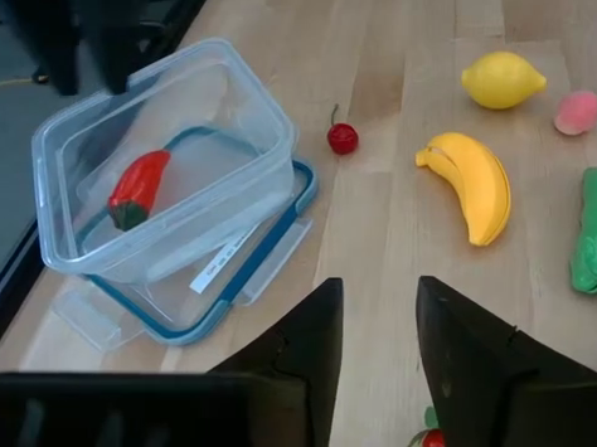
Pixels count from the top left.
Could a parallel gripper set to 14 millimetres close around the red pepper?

no

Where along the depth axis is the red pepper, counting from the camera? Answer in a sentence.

The camera's distance to the red pepper comes out to 319 millimetres.

